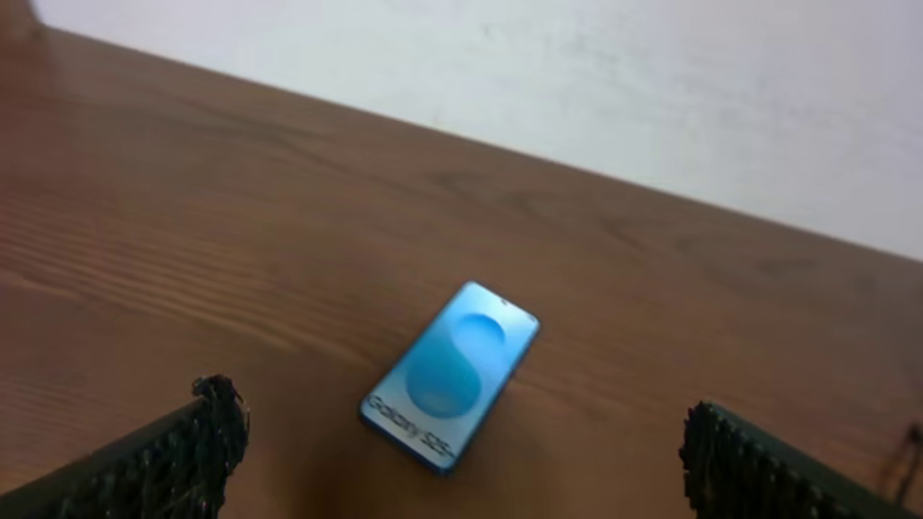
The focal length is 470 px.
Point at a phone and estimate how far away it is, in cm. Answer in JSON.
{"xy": [427, 404], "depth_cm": 32.4}
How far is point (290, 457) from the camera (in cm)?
28.8
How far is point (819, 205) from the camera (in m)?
0.593
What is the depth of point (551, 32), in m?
0.494
